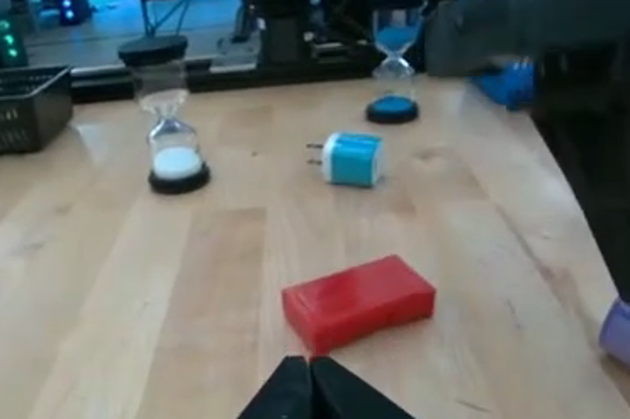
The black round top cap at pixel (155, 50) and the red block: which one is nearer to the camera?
The red block
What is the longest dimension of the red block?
Roughly 6.4 centimetres
